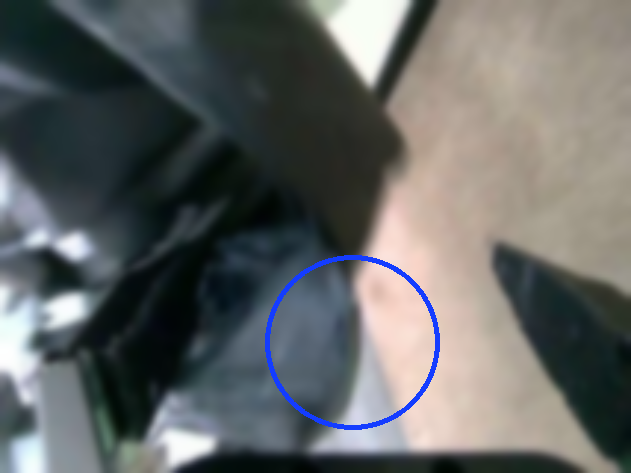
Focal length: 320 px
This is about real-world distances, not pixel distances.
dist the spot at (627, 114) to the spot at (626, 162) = 4 cm
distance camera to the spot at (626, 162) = 36 cm
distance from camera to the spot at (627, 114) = 35 cm
